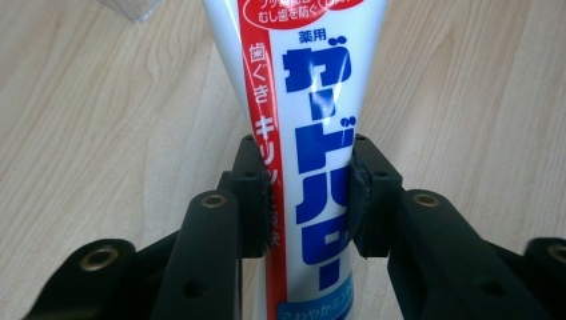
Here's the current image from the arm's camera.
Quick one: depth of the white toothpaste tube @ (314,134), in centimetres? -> around 8.5 cm
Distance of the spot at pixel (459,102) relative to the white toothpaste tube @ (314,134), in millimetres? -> around 124 mm
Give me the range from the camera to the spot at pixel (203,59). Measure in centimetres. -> around 17.6 cm
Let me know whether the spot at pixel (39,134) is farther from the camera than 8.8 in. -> nope
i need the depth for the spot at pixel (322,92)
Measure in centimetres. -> around 8.2 cm
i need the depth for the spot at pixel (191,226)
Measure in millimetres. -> around 66 mm
